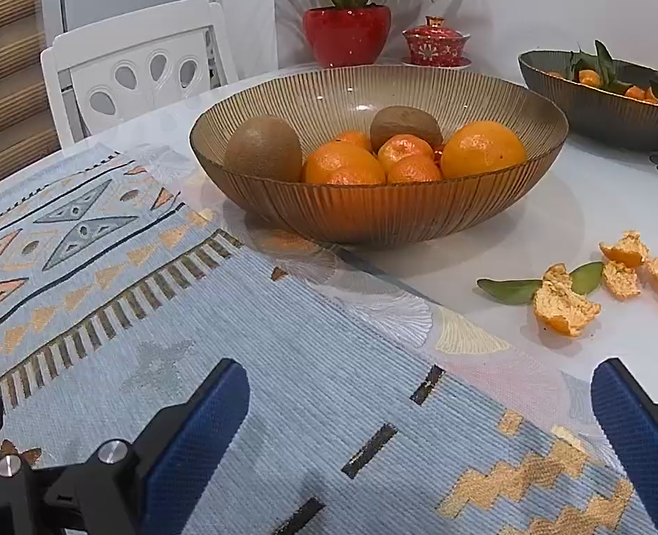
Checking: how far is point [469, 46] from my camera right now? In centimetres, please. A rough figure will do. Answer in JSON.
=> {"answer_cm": 65}
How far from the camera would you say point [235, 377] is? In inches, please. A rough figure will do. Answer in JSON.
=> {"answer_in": 4}
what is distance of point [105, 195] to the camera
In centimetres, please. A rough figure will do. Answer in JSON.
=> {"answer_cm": 34}
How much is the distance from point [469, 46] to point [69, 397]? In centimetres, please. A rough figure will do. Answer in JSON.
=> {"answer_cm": 75}
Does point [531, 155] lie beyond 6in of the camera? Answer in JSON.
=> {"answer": true}
